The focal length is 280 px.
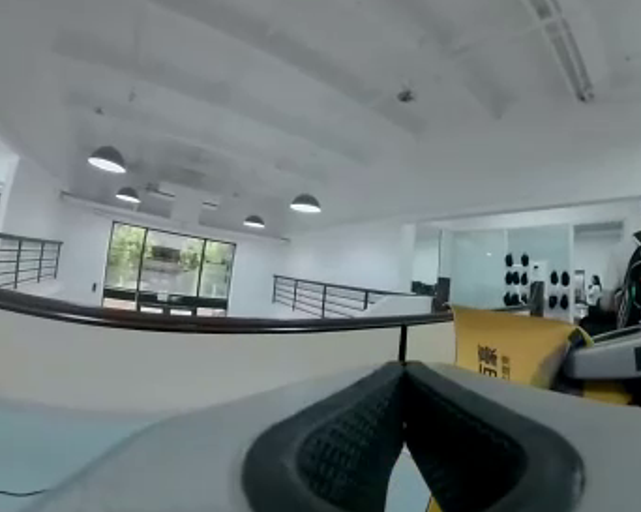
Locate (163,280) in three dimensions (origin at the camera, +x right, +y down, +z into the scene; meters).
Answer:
(-4.032, 0.670, 7.224)

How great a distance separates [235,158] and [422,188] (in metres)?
3.98

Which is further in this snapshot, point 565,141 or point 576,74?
point 565,141

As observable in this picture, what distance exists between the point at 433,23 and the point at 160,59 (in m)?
3.68

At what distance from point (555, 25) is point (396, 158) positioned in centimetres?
365.3

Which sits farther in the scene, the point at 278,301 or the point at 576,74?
the point at 278,301

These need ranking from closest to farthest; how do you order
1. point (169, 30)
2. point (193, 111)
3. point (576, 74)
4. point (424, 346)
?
point (424, 346) → point (576, 74) → point (169, 30) → point (193, 111)

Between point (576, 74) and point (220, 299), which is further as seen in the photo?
point (220, 299)

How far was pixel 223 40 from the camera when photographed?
2994 millimetres

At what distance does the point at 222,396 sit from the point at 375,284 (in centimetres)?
475.1

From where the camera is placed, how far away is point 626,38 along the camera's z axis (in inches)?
44.91

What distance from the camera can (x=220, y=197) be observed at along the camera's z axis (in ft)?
22.98

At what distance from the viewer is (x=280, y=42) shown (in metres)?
2.98

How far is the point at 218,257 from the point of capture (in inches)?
287.29

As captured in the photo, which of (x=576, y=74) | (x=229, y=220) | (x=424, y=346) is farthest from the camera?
(x=229, y=220)

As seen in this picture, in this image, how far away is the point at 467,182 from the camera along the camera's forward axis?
3.70 meters

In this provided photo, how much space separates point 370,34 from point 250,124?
284.7cm

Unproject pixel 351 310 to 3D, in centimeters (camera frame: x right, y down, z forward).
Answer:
(61.9, 114.8, 590.5)

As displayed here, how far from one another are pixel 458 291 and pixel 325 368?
213.88 inches

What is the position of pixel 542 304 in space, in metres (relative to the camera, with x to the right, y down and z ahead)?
(2.551, 0.659, 2.639)

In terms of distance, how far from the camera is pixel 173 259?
7.23m

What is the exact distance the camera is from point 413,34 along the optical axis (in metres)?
2.35

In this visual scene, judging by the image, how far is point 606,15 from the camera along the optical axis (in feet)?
3.52
